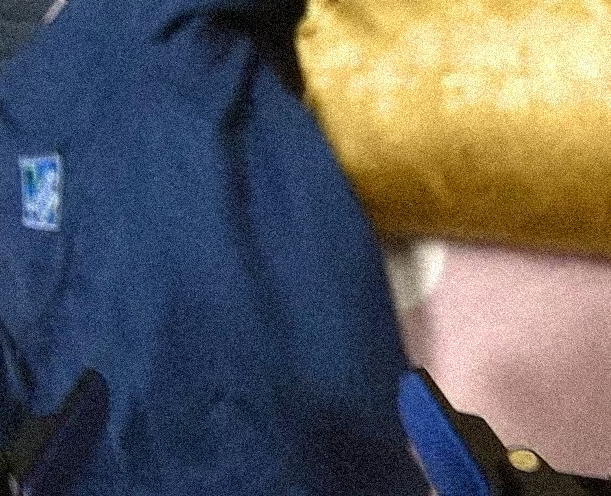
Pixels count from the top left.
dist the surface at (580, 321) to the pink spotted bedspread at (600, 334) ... 1.2 centimetres
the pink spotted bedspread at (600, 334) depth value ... 14.6 centimetres
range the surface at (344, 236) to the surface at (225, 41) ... 10.3 centimetres
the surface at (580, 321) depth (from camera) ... 15.1 centimetres
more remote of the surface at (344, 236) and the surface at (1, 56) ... The surface at (1, 56)
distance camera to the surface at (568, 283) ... 15.5 centimetres
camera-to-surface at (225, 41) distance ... 17.4 centimetres
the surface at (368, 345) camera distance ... 15.8 centimetres
